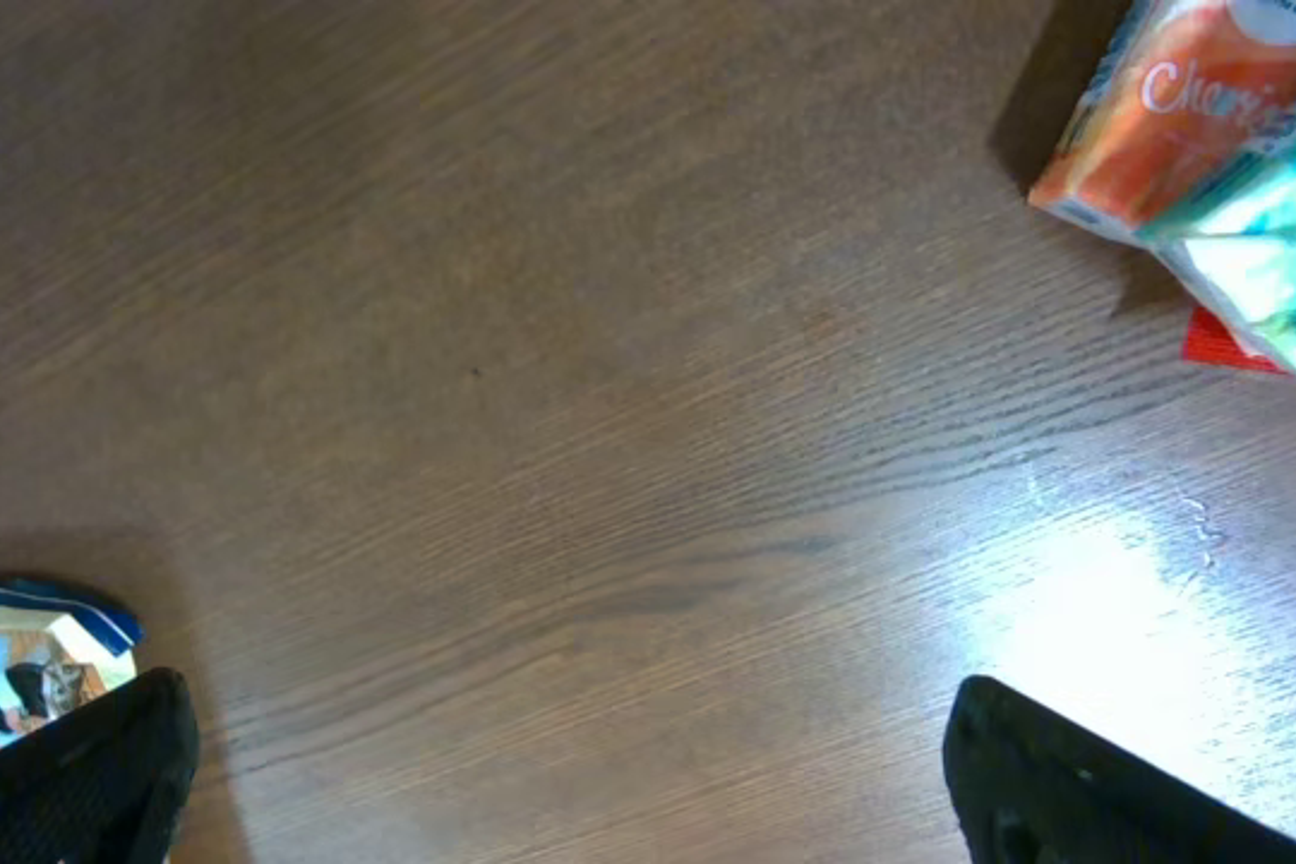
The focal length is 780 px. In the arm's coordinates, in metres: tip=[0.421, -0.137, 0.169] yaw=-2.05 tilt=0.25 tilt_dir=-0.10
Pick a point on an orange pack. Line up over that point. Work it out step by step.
Orange pack: pixel (1210, 61)
Where the gripper would land: (618, 431)
Gap right in the image ~ 0.154 m
Gap up in the image ~ 0.108 m
Image right, in the arm's axes = (cos(yaw), sin(yaw)) = (cos(-2.05), sin(-2.05)) = (-0.461, -0.887)
Image up, in the arm's axes = (-sin(yaw), cos(yaw)) = (0.887, -0.461)
Move = gap right * image right + gap up * image up = 0.154 * (-0.461, -0.887) + 0.108 * (0.887, -0.461) = (0.025, -0.186) m
Target = tip + move = (0.421, -0.137) + (0.025, -0.186) = (0.446, -0.323) m
Distance to move = sqrt(0.025**2 + (-0.186)**2) = 0.188 m
Lined up already (within 0.02 m)? 0.188 >= 0.02, so no
